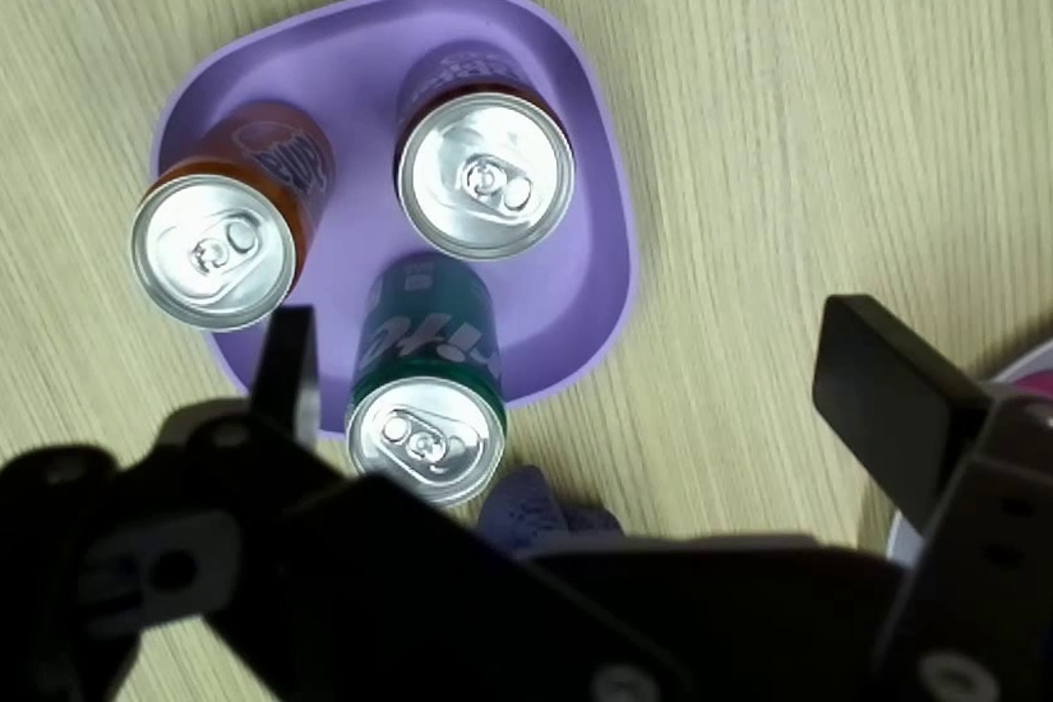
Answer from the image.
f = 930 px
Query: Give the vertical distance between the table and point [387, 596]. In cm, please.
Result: 31.9
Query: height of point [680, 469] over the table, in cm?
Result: 0.0
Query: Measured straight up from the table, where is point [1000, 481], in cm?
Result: 30.5
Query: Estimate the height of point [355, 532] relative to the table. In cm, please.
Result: 31.0
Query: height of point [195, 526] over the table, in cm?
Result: 29.9
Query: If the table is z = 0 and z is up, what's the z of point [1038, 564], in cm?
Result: 31.7
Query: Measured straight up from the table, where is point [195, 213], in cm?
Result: 10.7
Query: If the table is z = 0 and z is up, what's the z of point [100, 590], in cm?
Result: 30.6
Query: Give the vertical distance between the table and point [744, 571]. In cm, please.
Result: 31.0
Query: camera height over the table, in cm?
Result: 38.4
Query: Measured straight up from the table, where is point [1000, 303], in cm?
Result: 0.0
